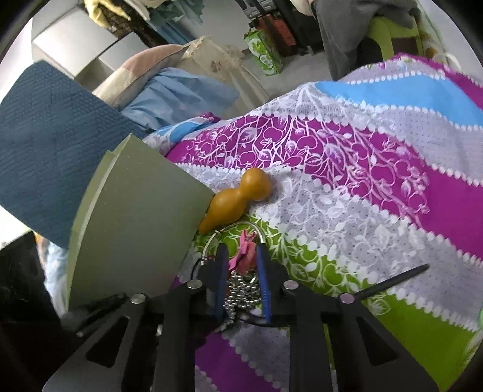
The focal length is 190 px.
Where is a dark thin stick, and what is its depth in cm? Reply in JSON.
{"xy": [376, 289], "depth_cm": 8.5}
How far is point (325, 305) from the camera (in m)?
0.063
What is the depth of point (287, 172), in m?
0.147
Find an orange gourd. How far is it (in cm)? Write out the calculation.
Location: (228, 204)
Opposite edges: (222, 190), (242, 215)
Size in pixels = √((242 - 222)² + (215 - 190)²) = 32 px
True size ≈ 2.7 cm
Depth = focal length · true size / size in pixels = 190 · 2.7 / 32 = 16.0 cm
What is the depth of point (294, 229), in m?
0.134
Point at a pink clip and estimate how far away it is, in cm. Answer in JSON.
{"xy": [244, 261], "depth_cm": 13.2}
